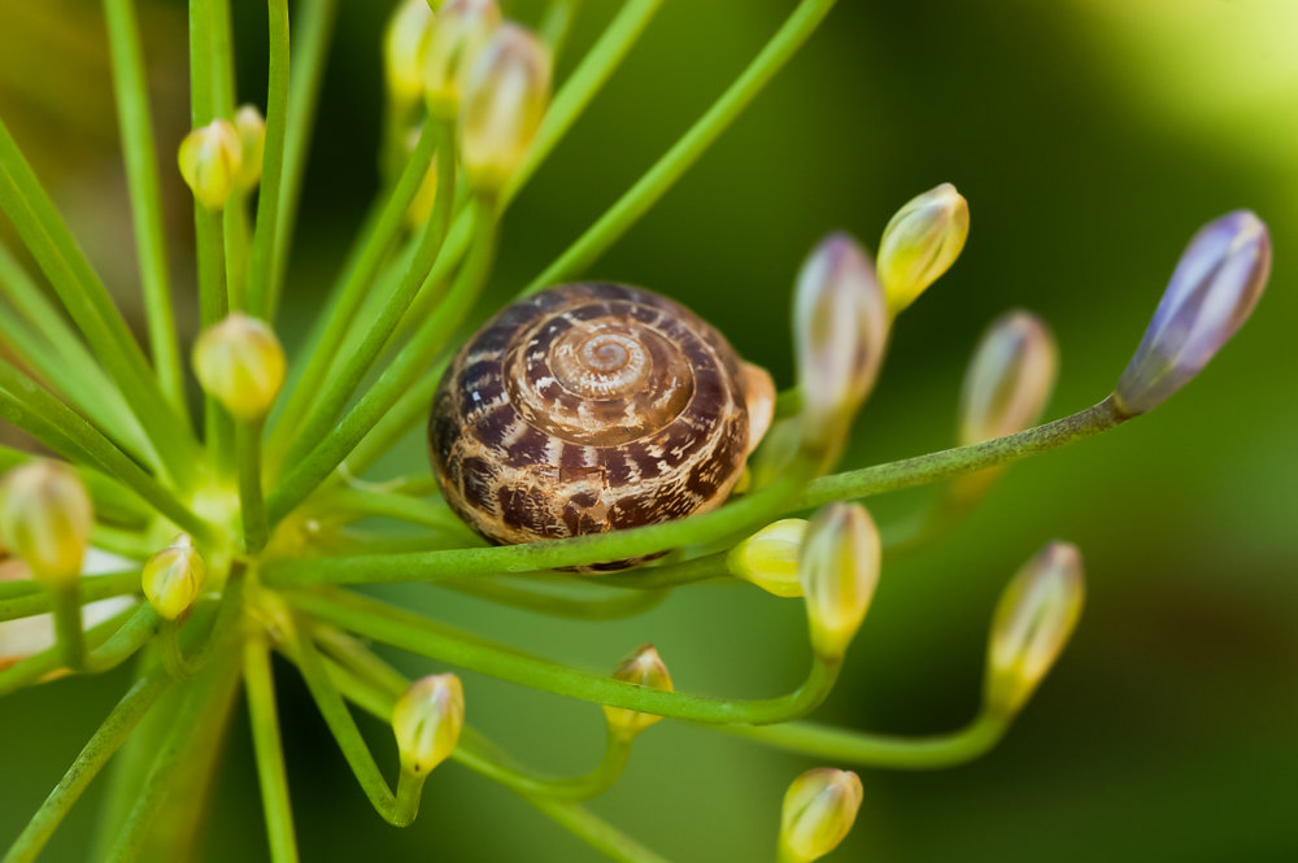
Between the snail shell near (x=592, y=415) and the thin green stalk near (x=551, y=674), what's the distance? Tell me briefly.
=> Somewhere around 2.1 centimetres.
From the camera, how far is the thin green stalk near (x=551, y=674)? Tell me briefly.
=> 13.9 centimetres or so.
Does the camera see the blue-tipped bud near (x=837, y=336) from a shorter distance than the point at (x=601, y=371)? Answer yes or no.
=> Yes.
